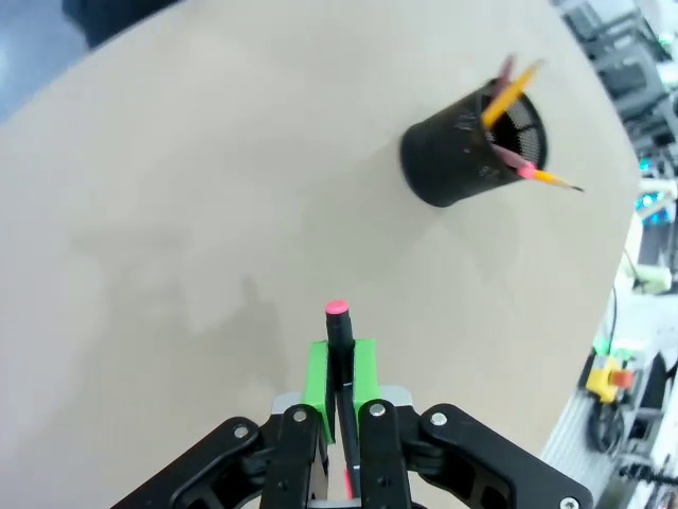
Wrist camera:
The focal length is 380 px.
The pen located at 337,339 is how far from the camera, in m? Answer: The depth is 0.143 m.
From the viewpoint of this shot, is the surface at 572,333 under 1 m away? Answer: Yes
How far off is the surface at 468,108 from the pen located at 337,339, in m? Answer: Just about 0.197 m.
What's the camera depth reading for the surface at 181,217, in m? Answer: It's about 0.242 m away.
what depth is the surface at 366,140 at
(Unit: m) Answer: Around 0.312 m.
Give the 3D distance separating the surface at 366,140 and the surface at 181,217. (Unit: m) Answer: 0.163 m or so.
